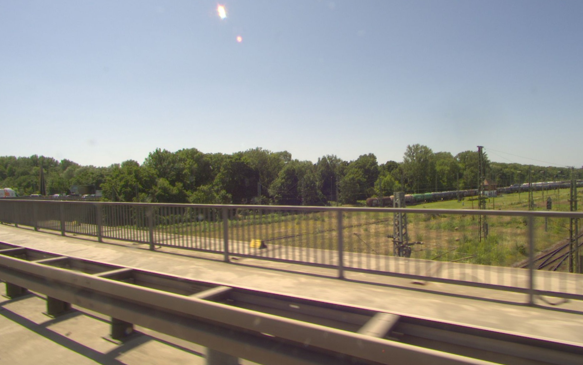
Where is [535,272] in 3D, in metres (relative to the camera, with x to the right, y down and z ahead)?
(25.84, 9.08, 35.68)

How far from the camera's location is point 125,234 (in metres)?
10.3

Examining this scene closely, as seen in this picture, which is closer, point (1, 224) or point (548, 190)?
point (1, 224)

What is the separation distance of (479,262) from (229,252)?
3913 cm

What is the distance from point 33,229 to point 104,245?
5687 millimetres

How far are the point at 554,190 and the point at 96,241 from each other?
5213 cm

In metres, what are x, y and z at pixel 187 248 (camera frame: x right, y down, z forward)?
(-2.04, 1.26, 7.04)

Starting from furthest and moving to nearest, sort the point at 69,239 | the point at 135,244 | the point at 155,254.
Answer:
1. the point at 69,239
2. the point at 135,244
3. the point at 155,254

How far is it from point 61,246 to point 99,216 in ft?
3.43

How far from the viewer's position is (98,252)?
306 inches

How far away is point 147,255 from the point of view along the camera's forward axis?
7249 mm

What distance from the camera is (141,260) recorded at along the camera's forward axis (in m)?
6.73

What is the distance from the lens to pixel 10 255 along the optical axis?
4.97 meters

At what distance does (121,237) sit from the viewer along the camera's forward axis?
8.64 meters

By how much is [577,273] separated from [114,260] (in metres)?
36.2

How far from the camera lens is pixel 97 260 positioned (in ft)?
22.7

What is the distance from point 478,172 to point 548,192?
29.7ft

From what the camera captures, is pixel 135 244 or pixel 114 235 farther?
pixel 114 235

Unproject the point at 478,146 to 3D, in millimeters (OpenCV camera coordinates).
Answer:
(27237, -5100, 50032)

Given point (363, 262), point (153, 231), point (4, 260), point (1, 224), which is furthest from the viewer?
point (363, 262)

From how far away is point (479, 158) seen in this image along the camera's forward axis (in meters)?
50.7

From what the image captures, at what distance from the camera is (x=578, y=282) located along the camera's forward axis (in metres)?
28.6

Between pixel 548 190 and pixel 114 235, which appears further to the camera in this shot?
pixel 548 190
